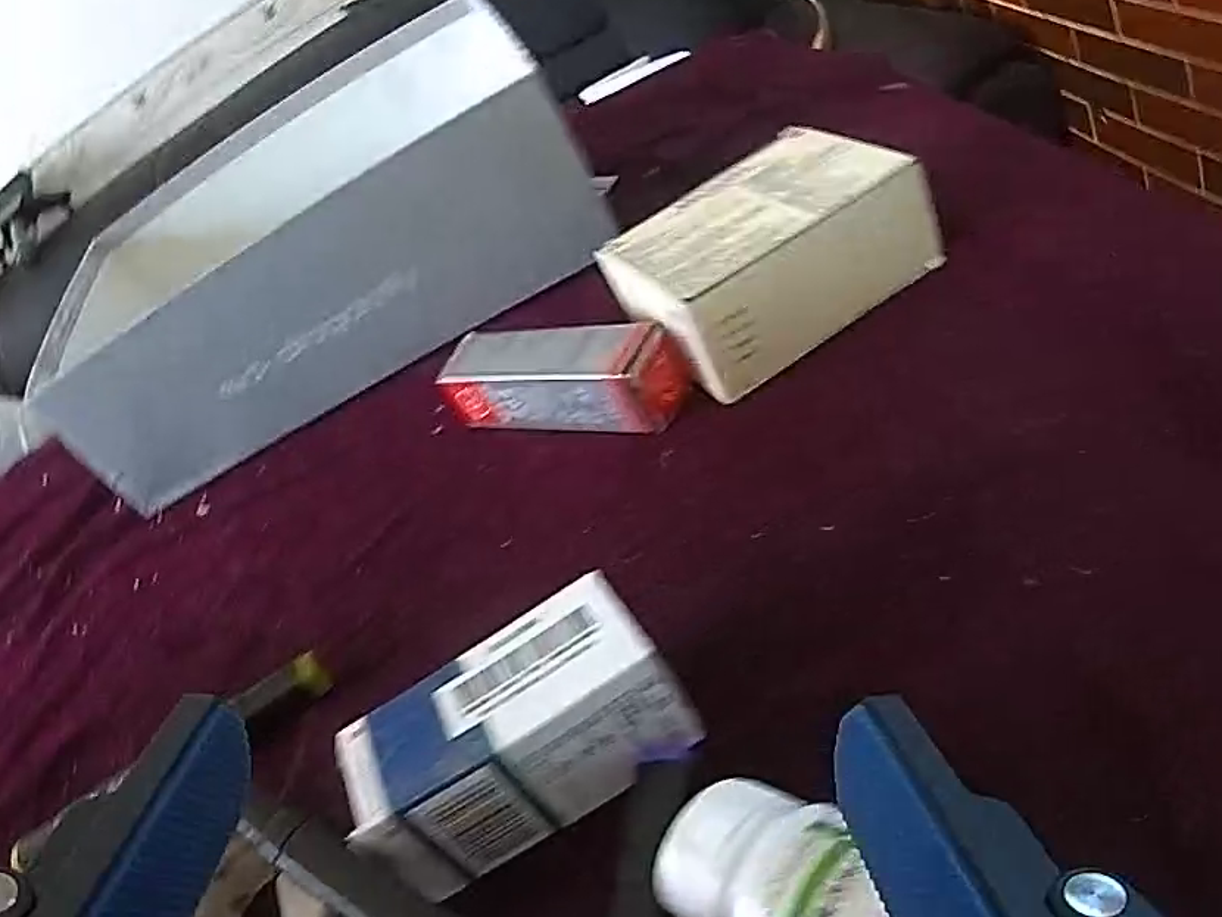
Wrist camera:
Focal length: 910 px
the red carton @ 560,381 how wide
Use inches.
About 1.4in, judging by the image.
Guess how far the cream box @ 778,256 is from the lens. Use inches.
Around 10.8in.
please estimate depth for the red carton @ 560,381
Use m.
About 0.309m from the camera.
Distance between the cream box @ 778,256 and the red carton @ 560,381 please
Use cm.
I'd say 8.5cm.
